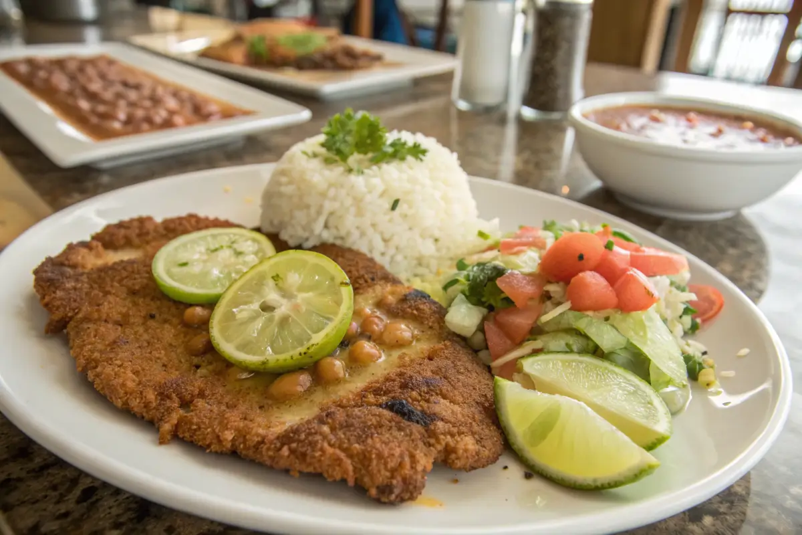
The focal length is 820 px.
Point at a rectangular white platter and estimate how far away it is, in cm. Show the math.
Position in the image: (306, 81)
Edge pixels: (128, 40), (453, 69)
Size in the image = √((453 - 128)² + (69 - 40)²) = 326 px
Actual size ≈ 26.1 cm
Depth = focal length · actual size / size in the image = 820 · 26.1 / 326 = 65.7 cm
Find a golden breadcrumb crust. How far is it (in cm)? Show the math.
Position in the image: (245, 420)
Edge pixels: (37, 292), (498, 453)
Size in the image = √((498 - 37)² + (453 - 292)²) = 488 px
Actual size ≈ 15.5 cm
Depth = focal length · actual size / size in the image = 820 · 15.5 / 488 = 26.0 cm
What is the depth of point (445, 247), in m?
0.368
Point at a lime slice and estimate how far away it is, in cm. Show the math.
Position in the image: (569, 439)
Edge pixels: (496, 402), (642, 477)
Size in the image = √((642 - 496)² + (477 - 402)²) = 164 px
Actual size ≈ 4.7 cm
Depth = focal length · actual size / size in the image = 820 · 4.7 / 164 = 23.5 cm
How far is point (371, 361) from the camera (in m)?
0.273
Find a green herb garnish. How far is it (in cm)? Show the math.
Position in the image: (364, 140)
Edge pixels: (322, 131), (426, 153)
Size in the image = √((426 - 322)² + (153 - 131)²) = 106 px
Actual size ≈ 4.8 cm
Depth = focal length · actual size / size in the image = 820 · 4.8 / 106 = 37.1 cm
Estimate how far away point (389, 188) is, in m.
0.360
